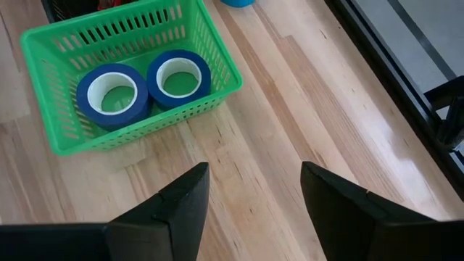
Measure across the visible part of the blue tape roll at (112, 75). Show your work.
Real size ≈ 6.0 cm
Edges: (79, 107), (145, 84)
Size in the image = √((145 - 79)² + (107 - 84)²) = 70 px
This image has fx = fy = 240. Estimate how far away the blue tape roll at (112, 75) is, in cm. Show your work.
Distance = focal length × real size / size in the image = 240 × 6.0 / 70 = 20.6 cm
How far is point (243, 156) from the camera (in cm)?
23.8
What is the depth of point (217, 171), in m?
0.231
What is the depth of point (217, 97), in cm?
19.2
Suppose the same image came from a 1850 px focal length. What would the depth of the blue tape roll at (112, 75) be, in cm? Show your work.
Distance = focal length × real size / size in the image = 1850 × 6.0 / 70 = 158.6 cm
